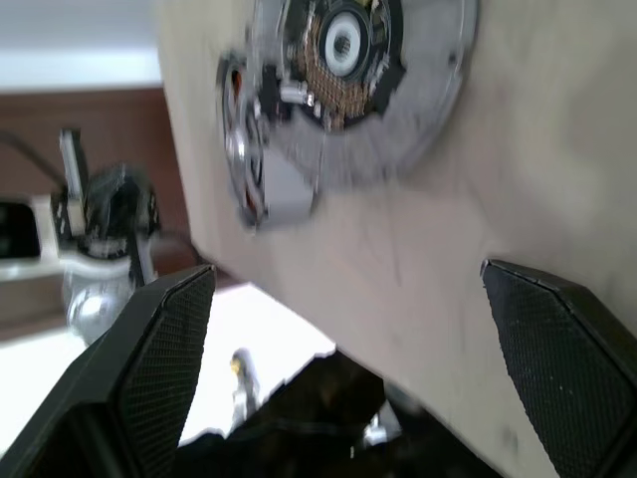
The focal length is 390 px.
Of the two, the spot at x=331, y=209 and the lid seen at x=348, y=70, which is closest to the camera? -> lid seen at x=348, y=70
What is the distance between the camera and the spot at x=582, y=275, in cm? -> 7.8
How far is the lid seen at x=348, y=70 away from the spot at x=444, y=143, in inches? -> 1.6
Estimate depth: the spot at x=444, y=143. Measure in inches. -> 4.0
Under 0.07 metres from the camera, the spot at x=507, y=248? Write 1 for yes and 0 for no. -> 0
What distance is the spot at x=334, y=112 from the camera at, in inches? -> 5.1
